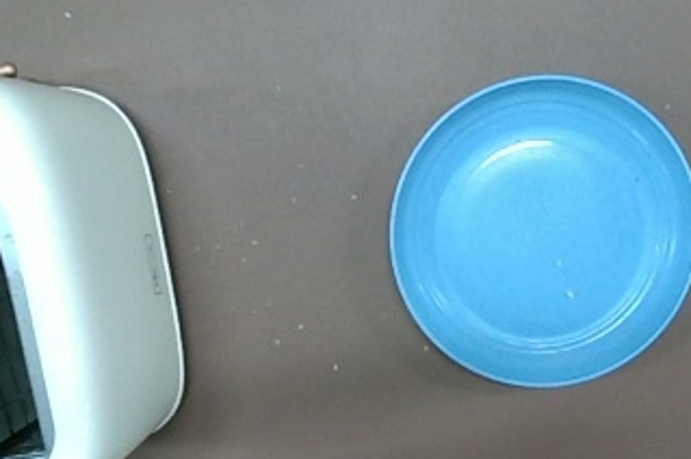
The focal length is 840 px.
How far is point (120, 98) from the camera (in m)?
0.542
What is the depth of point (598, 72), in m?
0.541
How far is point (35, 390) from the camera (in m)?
0.412
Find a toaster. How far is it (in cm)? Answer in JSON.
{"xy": [11, 182], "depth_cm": 39.3}
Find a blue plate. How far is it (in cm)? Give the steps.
Pixel: (546, 226)
Opposite edges: (545, 76), (545, 386)
Apparent size = 386 - 76 = 310 px
Actual size ≈ 19.9 cm
Depth = focal length × actual size / apparent size = 840 × 19.9 / 310 = 53.9 cm
